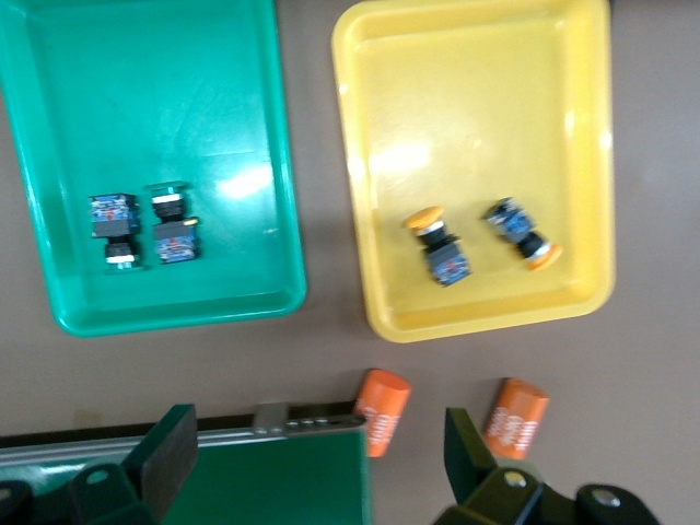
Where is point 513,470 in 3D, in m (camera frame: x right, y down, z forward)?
(0.041, 0.052, 0.106)

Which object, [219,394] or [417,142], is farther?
[219,394]

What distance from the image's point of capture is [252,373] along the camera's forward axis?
1.530 ft

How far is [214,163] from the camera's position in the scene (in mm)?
430

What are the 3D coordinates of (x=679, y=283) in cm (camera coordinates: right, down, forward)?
(37.8, 2.3, 48.4)

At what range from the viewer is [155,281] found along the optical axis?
0.444 meters

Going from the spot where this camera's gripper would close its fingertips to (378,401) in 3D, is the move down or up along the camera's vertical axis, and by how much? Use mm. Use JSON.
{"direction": "down", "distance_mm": 85}

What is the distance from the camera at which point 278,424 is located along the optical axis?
42.7 centimetres

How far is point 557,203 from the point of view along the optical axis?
0.459 meters

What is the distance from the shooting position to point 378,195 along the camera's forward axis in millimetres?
444

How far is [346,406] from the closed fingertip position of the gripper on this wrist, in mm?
333

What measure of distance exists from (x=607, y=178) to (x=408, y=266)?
223mm

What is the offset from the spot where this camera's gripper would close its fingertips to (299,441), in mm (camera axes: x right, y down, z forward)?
(-41, 113, 247)

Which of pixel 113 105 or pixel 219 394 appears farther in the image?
pixel 219 394

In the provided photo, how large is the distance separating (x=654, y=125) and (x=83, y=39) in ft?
1.937

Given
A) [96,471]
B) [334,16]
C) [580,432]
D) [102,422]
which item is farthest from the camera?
[580,432]

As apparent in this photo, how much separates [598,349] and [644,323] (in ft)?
0.201

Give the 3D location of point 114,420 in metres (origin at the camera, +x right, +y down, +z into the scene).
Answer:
(-0.264, 0.173, 0.464)

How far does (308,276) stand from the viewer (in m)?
0.453

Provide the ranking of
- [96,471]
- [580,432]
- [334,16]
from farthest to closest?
[580,432], [334,16], [96,471]

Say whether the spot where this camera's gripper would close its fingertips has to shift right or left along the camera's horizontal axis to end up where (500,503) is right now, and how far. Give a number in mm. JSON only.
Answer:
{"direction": "right", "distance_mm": 44}

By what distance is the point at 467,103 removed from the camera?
17.16 inches

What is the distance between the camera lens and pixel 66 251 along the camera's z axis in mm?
427

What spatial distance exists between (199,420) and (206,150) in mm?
294

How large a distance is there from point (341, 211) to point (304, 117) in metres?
0.102

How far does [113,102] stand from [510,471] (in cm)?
46.5

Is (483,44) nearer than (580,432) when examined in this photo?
Yes
